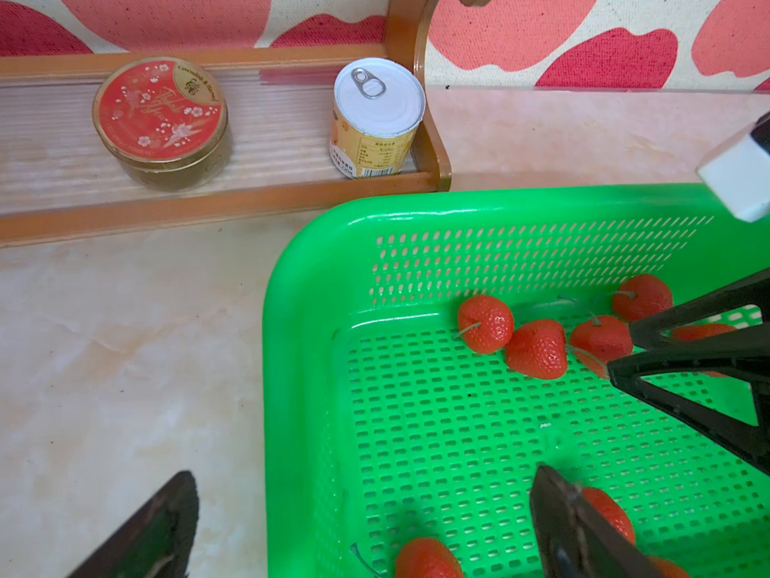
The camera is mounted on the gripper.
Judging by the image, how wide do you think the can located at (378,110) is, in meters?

0.068

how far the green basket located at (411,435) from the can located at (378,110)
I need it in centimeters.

22.6

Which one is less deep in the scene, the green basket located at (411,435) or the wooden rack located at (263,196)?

green basket

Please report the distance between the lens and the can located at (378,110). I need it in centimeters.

29.2

